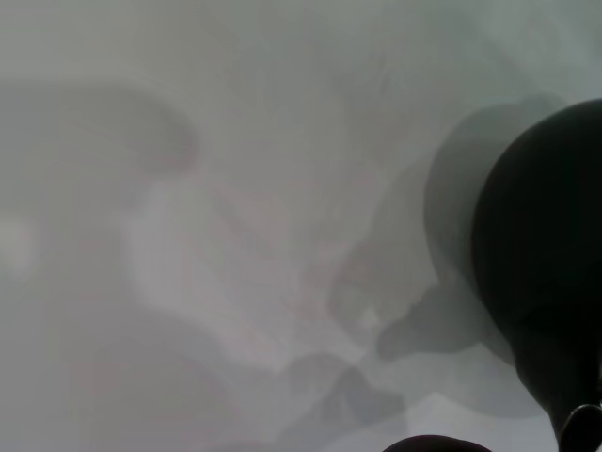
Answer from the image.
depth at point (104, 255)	0.226 meters
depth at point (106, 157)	0.235 meters
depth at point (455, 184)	0.287 meters
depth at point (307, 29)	0.279 meters
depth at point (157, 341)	0.225 meters
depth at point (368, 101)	0.282 meters
